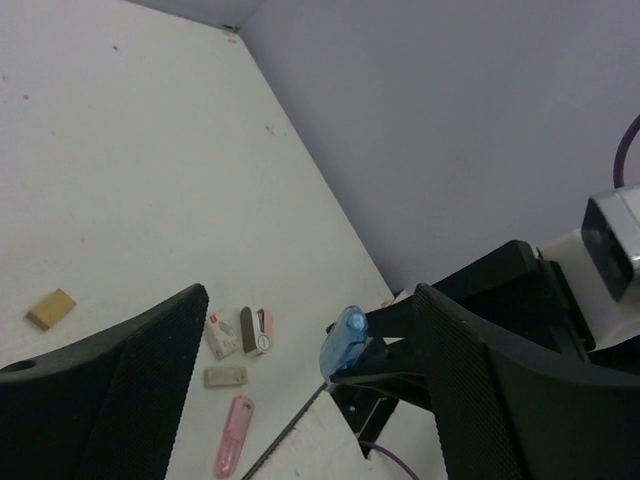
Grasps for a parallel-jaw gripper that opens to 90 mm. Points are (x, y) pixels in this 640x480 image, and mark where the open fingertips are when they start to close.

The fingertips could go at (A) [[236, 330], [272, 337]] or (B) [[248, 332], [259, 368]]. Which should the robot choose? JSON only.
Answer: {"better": "A", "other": "finger_hits_object"}

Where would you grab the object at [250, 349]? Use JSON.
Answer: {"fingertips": [[236, 343], [272, 348]]}

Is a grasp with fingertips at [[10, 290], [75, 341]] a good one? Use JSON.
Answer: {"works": true}

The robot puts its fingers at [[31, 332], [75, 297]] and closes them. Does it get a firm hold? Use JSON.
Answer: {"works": true}

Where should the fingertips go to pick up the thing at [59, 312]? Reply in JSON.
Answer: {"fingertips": [[32, 294], [70, 327]]}

